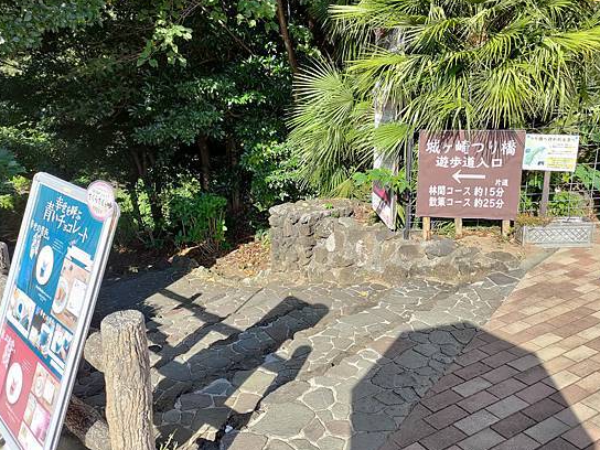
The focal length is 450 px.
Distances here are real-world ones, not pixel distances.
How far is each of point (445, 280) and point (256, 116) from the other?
4.28 meters

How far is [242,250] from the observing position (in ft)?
27.1

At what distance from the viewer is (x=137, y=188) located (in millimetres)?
9278

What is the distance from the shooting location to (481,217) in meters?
4.78

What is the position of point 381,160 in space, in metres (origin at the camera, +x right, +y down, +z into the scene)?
(0.93, -0.74, 5.08)

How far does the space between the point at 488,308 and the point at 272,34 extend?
557cm

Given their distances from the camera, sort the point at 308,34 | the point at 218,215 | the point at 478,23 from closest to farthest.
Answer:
the point at 478,23
the point at 308,34
the point at 218,215

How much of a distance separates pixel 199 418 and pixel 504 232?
3.80m

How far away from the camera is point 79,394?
357 cm

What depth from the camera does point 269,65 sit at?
7.24 meters

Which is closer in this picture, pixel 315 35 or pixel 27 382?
pixel 27 382

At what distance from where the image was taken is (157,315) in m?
5.45

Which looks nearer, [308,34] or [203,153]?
[308,34]

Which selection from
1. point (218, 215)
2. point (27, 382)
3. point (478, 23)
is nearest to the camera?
point (27, 382)

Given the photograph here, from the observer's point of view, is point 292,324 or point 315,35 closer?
point 292,324

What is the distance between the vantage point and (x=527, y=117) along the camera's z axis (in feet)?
16.7

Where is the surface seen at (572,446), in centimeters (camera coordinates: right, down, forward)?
(145, 118, 236)

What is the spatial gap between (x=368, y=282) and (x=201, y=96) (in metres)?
3.81

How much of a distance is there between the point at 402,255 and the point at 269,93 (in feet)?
12.4

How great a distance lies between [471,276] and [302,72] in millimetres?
4233

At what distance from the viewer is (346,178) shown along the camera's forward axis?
625 cm

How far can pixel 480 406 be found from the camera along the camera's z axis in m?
2.70

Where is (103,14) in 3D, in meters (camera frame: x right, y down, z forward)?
(-2.57, -2.75, 5.87)
